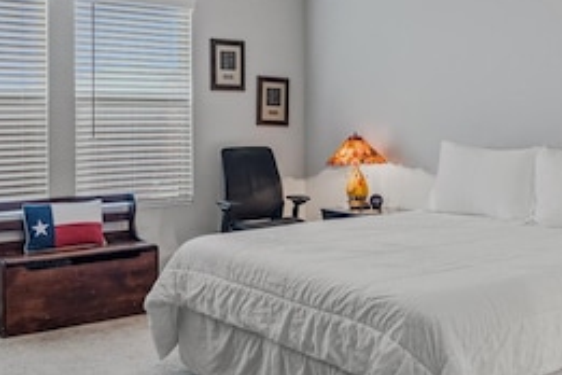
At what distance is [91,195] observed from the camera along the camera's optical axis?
16.0 feet

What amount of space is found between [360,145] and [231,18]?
152 cm

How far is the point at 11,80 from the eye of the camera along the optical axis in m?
4.49

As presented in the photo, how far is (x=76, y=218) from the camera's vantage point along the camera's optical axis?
178 inches

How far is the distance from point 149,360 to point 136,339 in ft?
1.35

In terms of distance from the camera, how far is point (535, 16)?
4.38 m

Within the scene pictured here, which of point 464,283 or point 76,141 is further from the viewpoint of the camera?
point 76,141

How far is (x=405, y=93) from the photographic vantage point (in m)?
5.21

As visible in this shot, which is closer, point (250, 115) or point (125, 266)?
point (125, 266)

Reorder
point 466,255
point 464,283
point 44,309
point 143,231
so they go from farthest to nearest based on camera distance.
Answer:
point 143,231 → point 44,309 → point 466,255 → point 464,283

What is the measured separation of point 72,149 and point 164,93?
878mm

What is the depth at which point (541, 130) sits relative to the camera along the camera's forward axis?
173 inches

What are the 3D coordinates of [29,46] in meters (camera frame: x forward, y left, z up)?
(4.55, 1.75, 0.98)

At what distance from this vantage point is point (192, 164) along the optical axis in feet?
17.8

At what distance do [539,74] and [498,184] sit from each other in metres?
0.79

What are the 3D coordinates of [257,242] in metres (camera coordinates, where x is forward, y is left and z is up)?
(3.20, 0.12, -0.26)

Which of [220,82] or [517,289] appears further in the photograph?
[220,82]

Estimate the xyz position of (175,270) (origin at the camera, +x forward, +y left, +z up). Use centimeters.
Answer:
(329, 52, -40)

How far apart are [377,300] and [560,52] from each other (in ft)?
8.71

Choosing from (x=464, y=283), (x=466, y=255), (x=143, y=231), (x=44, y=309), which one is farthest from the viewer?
(x=143, y=231)

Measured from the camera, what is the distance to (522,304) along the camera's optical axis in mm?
2407

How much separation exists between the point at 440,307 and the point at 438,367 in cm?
20

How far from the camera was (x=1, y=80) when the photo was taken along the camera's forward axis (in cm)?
445
